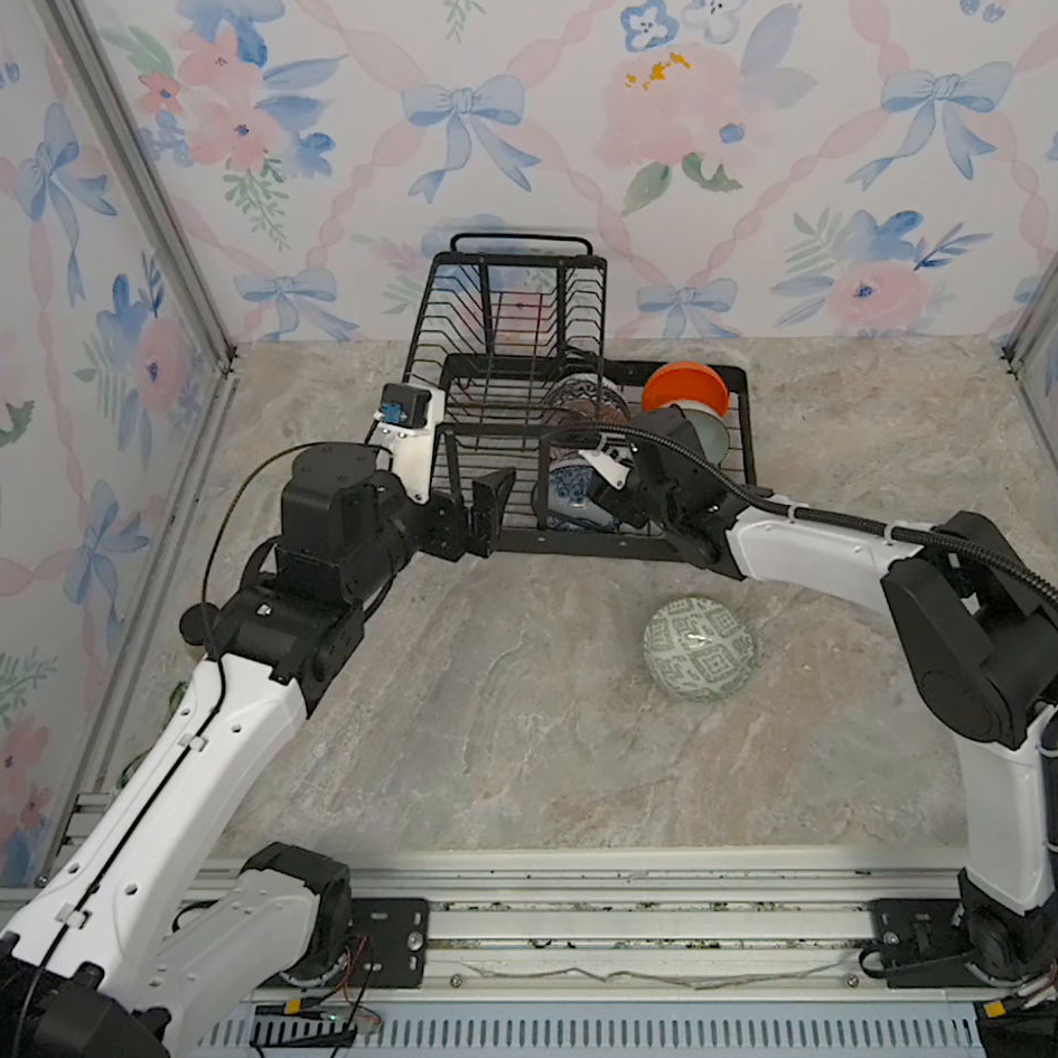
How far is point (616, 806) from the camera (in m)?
0.833
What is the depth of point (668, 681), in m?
0.898
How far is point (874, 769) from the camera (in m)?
0.854
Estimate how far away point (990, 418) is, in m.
1.159
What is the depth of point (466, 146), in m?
1.017
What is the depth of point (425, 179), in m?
1.054
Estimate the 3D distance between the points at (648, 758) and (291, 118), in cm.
83.0
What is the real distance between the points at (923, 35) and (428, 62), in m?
0.552
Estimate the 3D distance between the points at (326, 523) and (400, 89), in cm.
62.2
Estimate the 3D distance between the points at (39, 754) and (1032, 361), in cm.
136.6
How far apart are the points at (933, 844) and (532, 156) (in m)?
0.874
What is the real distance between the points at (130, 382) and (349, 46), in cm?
48.6
